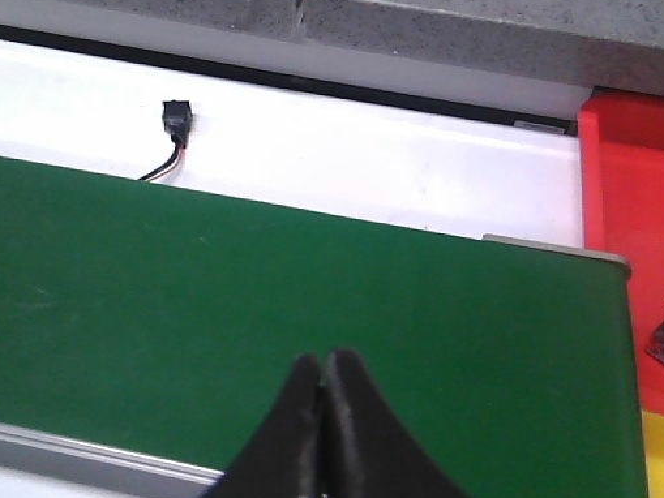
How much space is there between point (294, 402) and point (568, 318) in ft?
0.865

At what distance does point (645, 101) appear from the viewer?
0.460m

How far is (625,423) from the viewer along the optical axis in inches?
11.65

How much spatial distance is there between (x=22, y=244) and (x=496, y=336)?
25.0cm

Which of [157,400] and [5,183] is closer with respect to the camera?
[157,400]

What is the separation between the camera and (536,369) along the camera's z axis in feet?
1.016

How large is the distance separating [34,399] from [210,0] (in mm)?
305

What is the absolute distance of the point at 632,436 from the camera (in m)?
0.293

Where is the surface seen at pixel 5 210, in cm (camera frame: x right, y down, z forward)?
(-18.0, -2.1, 35.3)

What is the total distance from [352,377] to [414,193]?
0.369m

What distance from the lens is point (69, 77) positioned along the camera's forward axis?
528mm

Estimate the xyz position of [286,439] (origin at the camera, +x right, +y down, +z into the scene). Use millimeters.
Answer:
(-6, 24, 83)

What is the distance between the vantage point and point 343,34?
463 millimetres

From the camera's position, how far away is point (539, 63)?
0.448m

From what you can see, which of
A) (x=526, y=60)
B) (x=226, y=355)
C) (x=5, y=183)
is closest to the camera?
(x=226, y=355)

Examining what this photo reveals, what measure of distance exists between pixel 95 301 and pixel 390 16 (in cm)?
27.4

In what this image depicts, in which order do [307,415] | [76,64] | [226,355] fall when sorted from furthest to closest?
[76,64] → [226,355] → [307,415]

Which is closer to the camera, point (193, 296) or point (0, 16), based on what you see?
point (193, 296)

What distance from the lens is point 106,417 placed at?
0.947 ft

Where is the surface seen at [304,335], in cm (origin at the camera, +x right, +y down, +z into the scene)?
(-1.3, 4.2, 31.6)

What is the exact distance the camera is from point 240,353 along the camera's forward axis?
0.309 m

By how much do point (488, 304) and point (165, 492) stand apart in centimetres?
18.3

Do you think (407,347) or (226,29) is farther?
(226,29)
